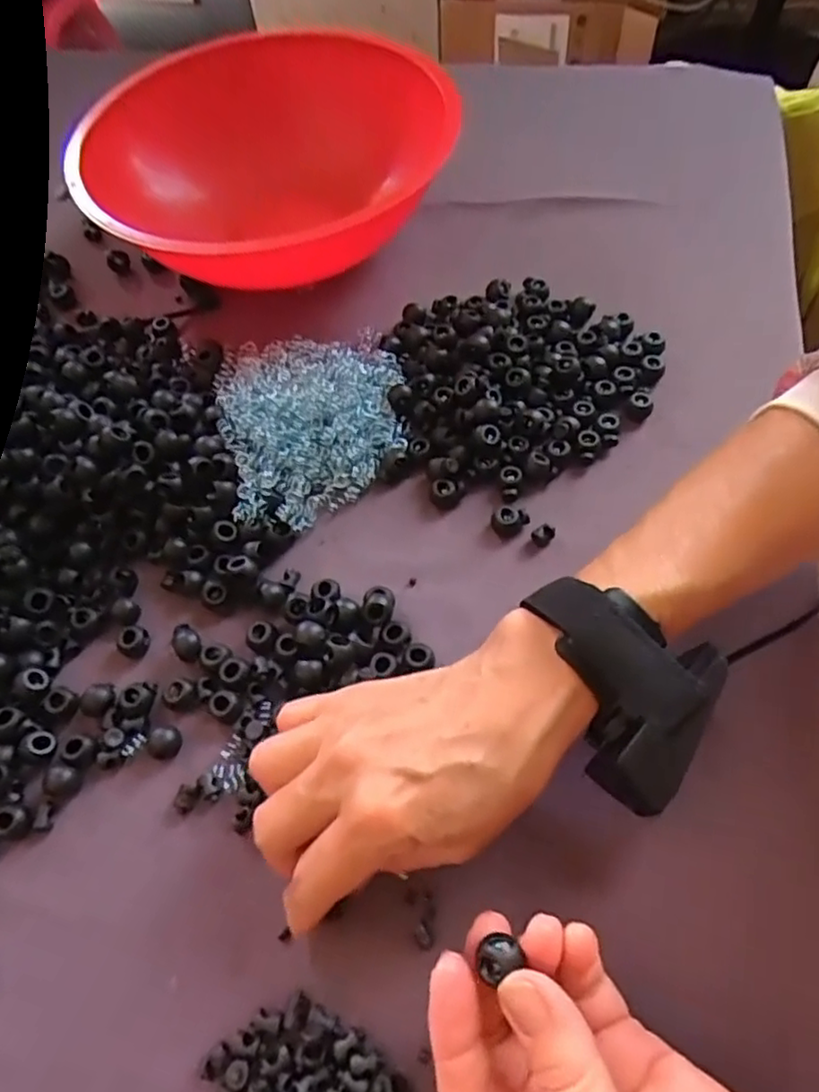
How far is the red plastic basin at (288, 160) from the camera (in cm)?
45.9
